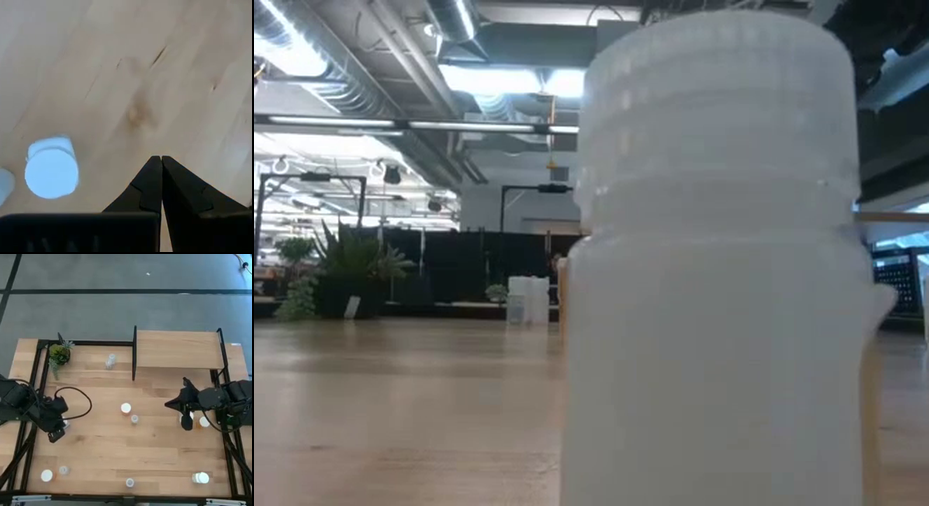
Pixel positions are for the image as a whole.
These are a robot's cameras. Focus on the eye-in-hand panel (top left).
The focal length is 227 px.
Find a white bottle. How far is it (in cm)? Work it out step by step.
Position in the image: (51, 168)
Endpoints: (24, 174), (76, 162)
Span in pixels = sqrt((76 - 24)**2 + (174 - 162)**2) = 53 px
Physical span ~ 3.9 cm
Distance from the camera = focal length * physical span / span in pixels = 227 * 3.9 / 53 = 16.7 cm
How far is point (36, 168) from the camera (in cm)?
17.1
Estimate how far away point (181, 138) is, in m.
0.298
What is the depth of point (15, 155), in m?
0.243
